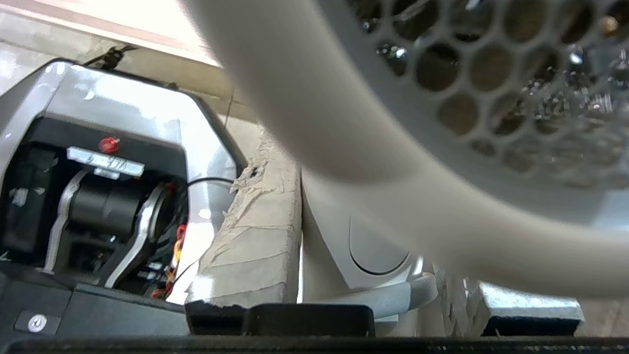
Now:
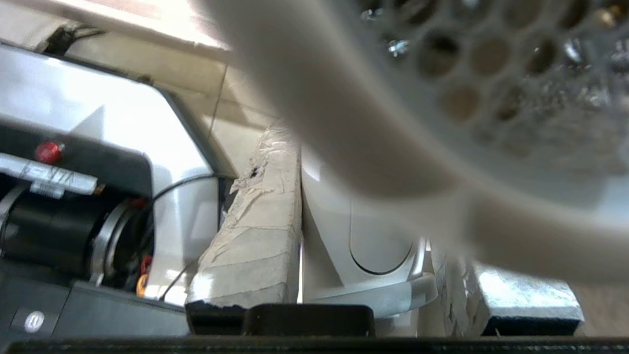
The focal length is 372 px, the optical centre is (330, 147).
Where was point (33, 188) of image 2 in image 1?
[96, 171]
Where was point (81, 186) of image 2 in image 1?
[132, 170]
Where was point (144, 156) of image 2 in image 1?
[181, 146]
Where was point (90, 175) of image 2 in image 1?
[139, 162]
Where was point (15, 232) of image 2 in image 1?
[80, 205]
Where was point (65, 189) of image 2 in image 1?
[120, 172]
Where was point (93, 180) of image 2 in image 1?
[141, 165]
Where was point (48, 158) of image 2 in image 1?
[108, 149]
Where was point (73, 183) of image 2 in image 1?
[126, 168]
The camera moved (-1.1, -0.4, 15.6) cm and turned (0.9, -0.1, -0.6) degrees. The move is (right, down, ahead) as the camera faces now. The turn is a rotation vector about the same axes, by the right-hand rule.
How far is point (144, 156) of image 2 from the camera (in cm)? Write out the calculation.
In image 1: (181, 146)
Lens distortion: small
With the camera's turn undone = (181, 146) rotated by (-0.9, 0.1, 0.6) degrees = (182, 150)
Shift in x = 182 - 144 = 38 px
Pixels from centre = 182 - 330 = -148 px
Depth = (focal length * move right - pixels from centre * move ahead) / shift = (372 * (-1.1) - (-148) * 15.6) / 38 = (-409.2 - (-2308.8)) / 38 = 1899.6 / 38 = 50.0 cm
